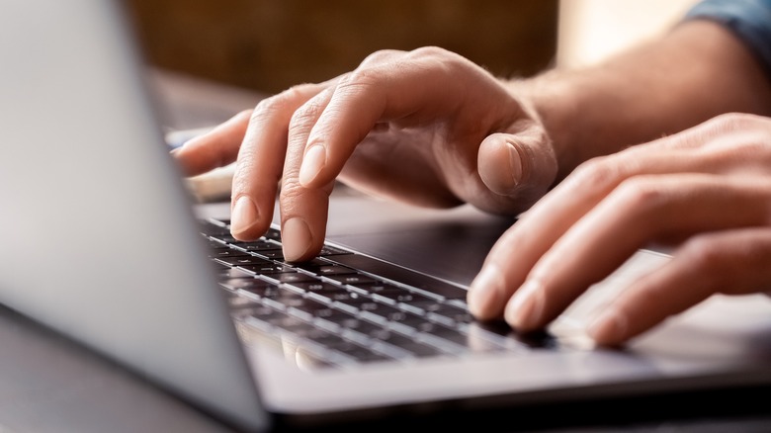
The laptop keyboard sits 607 millimeters from the camera.
